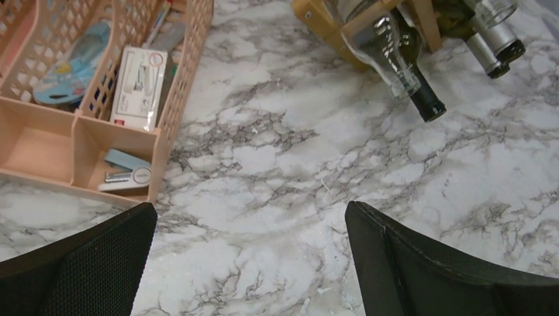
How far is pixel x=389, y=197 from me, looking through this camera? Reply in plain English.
From the lens, pixel x=389, y=197 is about 46.9 centimetres away.
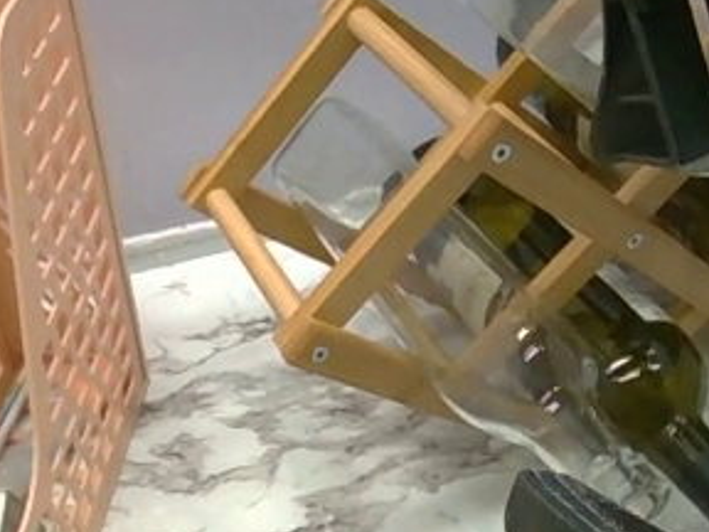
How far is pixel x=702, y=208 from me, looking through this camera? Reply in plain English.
From the lens, pixel x=702, y=208 is about 50.1 centimetres away.
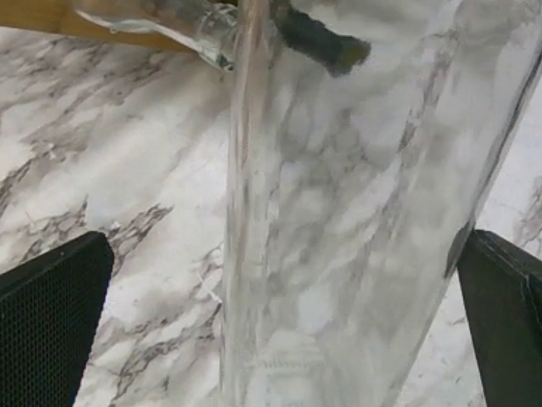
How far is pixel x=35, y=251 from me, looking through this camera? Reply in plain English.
From the lens, pixel x=35, y=251 is about 39.5 centimetres away.
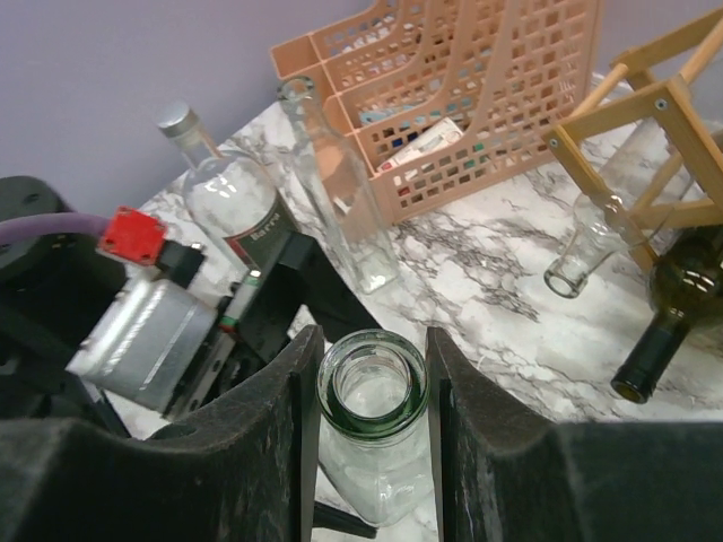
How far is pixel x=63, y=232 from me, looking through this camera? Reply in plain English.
From the lens, pixel x=63, y=232 is about 21.9 centimetres away.
